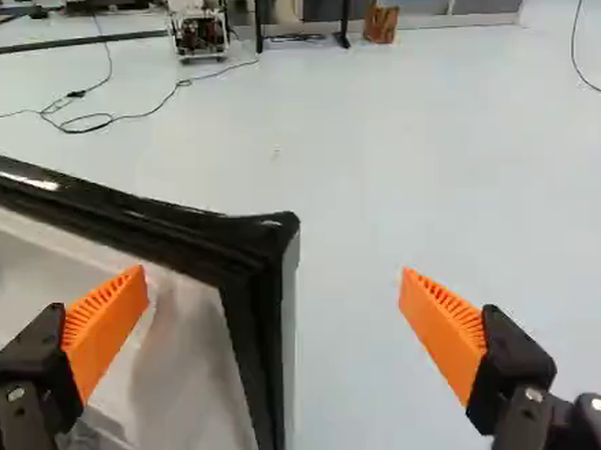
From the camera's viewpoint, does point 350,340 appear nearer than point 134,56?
Yes

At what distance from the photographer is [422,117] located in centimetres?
211.5

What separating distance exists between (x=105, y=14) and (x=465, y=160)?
608.5cm

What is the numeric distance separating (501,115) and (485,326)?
246.1cm

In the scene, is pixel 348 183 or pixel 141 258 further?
pixel 348 183

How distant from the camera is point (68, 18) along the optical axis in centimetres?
480.6

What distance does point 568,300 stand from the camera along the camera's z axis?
1.134m

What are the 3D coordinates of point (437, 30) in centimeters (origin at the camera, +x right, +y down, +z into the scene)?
(161.4, -229.3, 379.9)

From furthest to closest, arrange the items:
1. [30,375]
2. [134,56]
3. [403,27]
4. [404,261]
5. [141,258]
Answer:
[403,27]
[134,56]
[404,261]
[141,258]
[30,375]

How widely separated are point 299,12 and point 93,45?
250.6 centimetres

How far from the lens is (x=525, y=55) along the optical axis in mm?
3082

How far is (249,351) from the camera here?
19.9cm

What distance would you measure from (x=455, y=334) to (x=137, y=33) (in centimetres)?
509.0

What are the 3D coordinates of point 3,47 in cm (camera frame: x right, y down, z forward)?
(-376.8, -225.7, 365.5)

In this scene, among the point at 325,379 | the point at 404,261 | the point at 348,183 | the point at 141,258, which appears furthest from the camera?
the point at 348,183

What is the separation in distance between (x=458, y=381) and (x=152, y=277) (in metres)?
0.158

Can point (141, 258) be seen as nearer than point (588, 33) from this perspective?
Yes

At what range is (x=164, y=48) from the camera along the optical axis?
3420mm

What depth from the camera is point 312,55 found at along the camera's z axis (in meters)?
3.131

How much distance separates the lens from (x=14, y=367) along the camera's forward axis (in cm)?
10.0

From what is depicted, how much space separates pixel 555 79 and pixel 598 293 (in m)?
2.245

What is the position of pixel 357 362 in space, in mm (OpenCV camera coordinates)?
(153, 375, 934)

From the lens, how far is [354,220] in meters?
1.389
